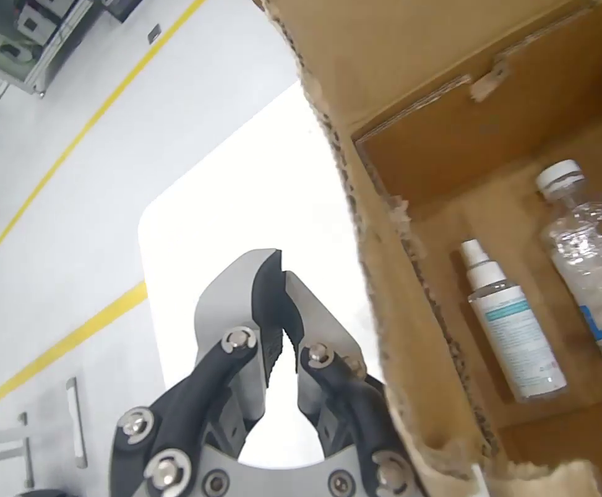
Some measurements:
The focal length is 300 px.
- So how far away from us is the spot at pixel <77, 366> in this picture?
Options: 5.0 feet | 2.4 feet | 10.5 feet | 22.2 feet
- 5.0 feet
- Estimate the distance between the camera and the small white spray bottle @ <511, 330>.
Options: 0.5 feet | 0.8 feet | 1.7 feet | 1.2 feet
- 0.8 feet
- What's the z-distance of the spot at pixel <96, 486> from the camera?
Options: 2.8 feet | 4.1 feet
- 4.1 feet
